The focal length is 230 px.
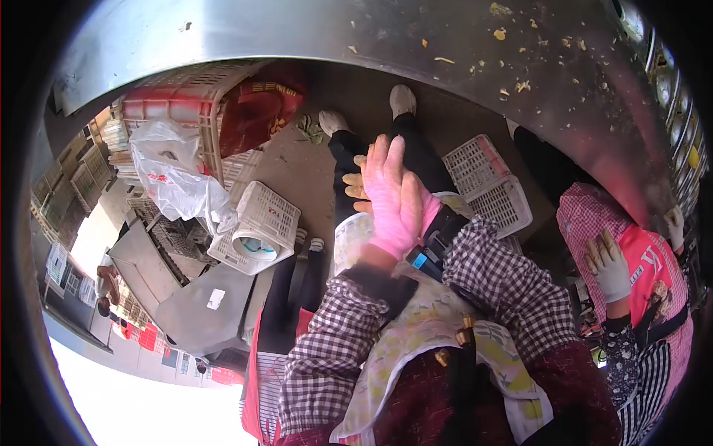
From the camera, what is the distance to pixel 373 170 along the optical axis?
324 millimetres

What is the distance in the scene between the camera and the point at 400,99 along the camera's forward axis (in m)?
0.730

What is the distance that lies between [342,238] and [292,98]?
461mm

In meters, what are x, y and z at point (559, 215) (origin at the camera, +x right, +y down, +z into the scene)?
(0.529, -0.041, 0.463)

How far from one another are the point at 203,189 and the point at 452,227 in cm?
48.8

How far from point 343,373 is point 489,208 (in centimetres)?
104.2

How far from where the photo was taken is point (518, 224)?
87.6 cm

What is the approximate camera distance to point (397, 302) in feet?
1.075

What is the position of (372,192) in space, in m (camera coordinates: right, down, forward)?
(0.008, -0.056, 0.338)

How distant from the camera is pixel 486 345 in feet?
0.614

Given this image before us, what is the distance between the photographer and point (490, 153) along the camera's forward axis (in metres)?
0.762

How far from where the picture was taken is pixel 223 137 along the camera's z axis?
618 millimetres

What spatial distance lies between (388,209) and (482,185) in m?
0.599

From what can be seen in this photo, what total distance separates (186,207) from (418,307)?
51.3cm

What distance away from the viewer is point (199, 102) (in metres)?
0.267

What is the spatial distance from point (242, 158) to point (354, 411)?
74.2 centimetres

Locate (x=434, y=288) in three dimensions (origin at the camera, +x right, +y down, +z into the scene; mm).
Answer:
(103, 89, 335)

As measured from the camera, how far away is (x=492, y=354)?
0.574 ft
